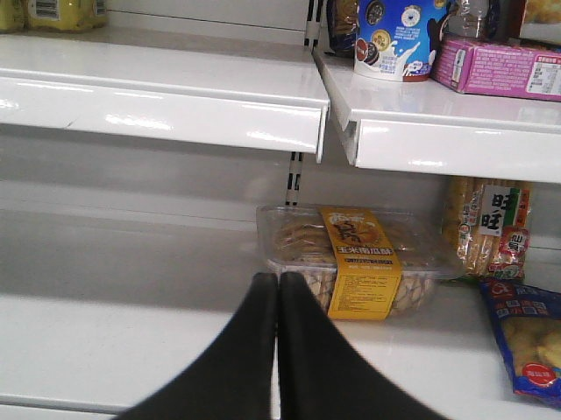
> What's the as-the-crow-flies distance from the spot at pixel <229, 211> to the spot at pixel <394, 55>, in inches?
16.0 in.
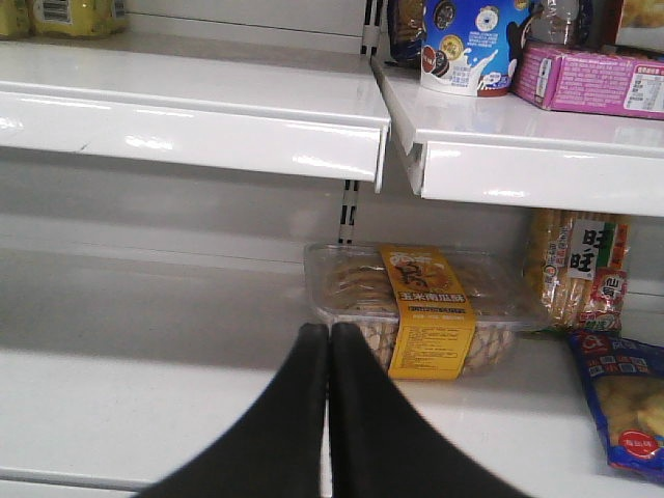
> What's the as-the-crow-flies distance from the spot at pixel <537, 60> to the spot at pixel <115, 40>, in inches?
14.8 in.
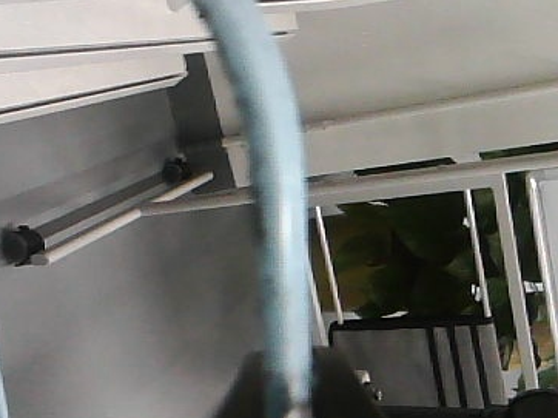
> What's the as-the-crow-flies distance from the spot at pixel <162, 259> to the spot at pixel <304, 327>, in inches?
64.1 in.
